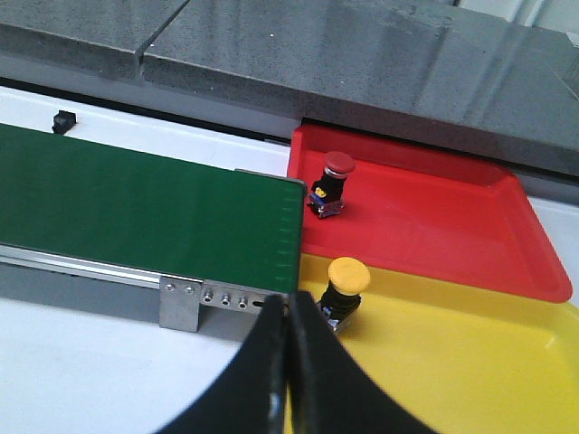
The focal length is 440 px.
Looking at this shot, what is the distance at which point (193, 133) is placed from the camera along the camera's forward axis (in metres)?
0.631

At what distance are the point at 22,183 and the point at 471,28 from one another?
35.69 inches

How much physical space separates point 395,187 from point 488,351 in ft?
0.817

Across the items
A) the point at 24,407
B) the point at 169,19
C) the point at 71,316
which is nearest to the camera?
the point at 24,407

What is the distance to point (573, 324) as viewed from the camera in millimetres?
452

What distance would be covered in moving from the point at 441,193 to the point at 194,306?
1.319ft

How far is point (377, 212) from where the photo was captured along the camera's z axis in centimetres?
56.8

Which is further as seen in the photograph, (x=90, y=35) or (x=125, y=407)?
(x=90, y=35)

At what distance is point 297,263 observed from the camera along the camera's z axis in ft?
1.275

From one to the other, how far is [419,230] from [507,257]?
0.360 ft

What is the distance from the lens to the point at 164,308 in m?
0.377

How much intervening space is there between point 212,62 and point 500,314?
0.456 m

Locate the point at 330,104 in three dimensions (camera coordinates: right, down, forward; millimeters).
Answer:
(58, -136, 592)

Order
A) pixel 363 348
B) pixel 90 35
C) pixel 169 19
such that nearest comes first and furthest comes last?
pixel 363 348
pixel 90 35
pixel 169 19

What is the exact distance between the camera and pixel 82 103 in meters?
0.630

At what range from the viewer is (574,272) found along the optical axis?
556 millimetres

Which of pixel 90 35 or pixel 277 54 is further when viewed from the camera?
pixel 277 54

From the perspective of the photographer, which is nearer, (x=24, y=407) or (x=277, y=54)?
(x=24, y=407)

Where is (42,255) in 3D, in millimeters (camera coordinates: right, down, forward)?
(-189, 38, 349)

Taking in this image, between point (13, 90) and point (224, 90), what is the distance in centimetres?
29.6

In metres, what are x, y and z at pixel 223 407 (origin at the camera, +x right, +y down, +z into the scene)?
(-0.009, 0.030, 0.066)

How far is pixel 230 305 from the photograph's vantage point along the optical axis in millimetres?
361

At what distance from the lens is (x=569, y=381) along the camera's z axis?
430 mm
